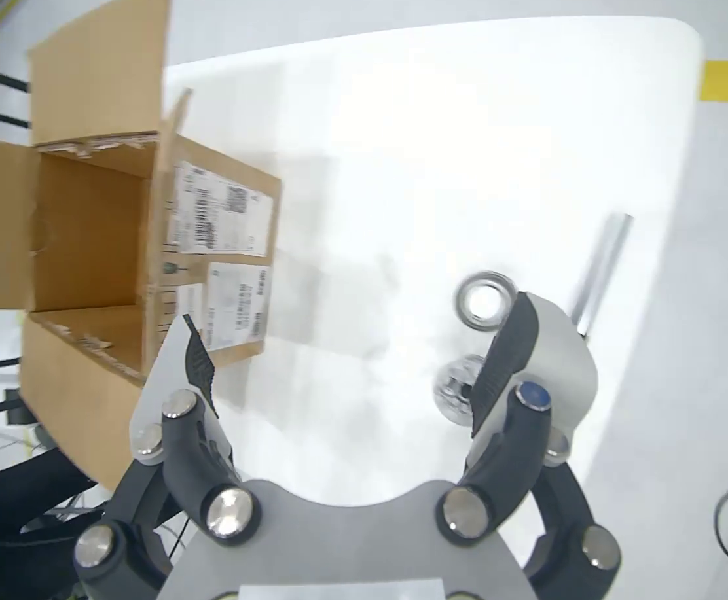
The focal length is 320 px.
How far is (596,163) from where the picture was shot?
26.1 cm

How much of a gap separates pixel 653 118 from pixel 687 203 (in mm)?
77

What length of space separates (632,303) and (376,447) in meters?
0.294

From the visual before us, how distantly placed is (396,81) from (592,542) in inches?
15.42

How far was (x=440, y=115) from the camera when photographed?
1.028ft

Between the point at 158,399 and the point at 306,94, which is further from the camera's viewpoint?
the point at 306,94

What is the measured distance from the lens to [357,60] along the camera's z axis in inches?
13.59

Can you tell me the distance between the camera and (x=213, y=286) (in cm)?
32.6

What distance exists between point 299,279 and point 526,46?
1.139 feet

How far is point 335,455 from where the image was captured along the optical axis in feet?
1.304

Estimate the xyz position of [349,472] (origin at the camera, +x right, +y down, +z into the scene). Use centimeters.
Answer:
(-2.0, 21.0, 39.1)

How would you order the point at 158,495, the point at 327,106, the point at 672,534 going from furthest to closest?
the point at 327,106 → the point at 672,534 → the point at 158,495

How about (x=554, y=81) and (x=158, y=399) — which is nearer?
(x=158, y=399)

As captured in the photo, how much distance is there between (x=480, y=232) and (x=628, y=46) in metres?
0.206

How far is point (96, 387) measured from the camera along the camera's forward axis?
0.312 metres

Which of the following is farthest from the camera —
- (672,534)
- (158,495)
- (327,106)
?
(327,106)

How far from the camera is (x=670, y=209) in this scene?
242 millimetres

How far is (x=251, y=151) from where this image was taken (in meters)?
0.419

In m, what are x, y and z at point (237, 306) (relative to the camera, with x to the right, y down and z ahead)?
(-0.146, 0.011, 0.362)

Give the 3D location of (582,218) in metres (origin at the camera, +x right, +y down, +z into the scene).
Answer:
(0.192, -0.069, 0.269)

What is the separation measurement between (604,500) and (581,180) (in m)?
0.287

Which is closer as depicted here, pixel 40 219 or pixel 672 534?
pixel 672 534

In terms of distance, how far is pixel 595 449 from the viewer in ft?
0.917
